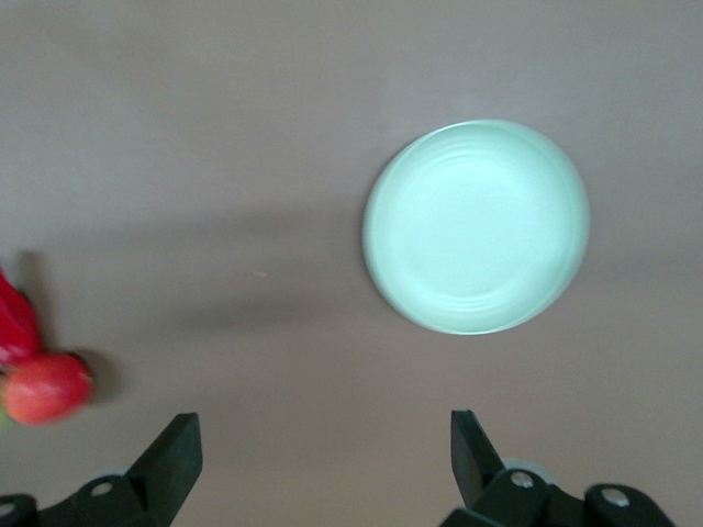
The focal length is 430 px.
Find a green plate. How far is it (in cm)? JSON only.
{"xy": [477, 216], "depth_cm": 46.0}
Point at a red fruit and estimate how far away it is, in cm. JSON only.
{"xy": [45, 390], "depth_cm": 45.2}
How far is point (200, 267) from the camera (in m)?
0.49
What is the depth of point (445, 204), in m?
0.46
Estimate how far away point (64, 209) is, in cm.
47.7
